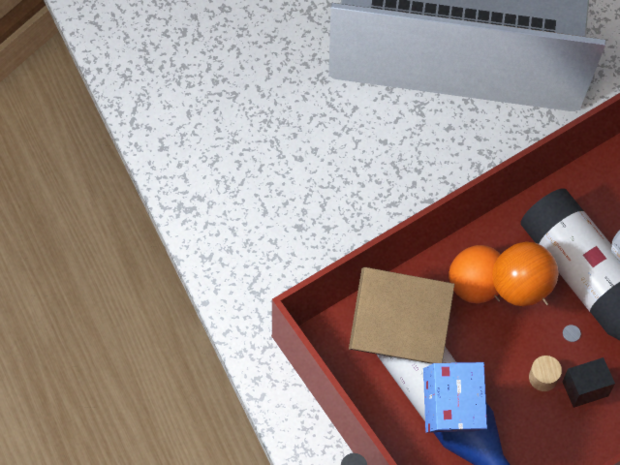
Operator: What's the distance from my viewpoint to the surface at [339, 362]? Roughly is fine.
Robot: 2.2 m
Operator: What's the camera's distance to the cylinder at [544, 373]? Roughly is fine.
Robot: 2.1 m
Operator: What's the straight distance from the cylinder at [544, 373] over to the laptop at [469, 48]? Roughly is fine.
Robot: 0.4 m
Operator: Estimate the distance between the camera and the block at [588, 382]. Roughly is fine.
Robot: 2.1 m
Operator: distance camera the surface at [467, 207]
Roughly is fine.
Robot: 2.2 m
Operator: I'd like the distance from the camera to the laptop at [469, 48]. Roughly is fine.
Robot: 2.2 m
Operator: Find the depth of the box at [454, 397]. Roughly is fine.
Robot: 2.0 m
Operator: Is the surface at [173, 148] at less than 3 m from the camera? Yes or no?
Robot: Yes
